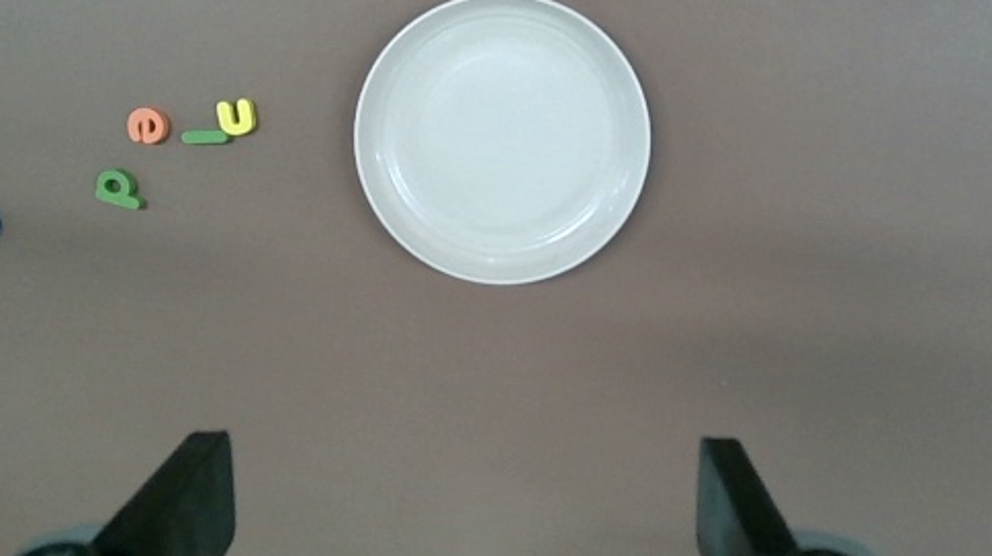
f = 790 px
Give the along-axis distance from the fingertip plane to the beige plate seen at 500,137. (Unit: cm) 39.7 cm
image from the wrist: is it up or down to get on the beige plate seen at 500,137 up
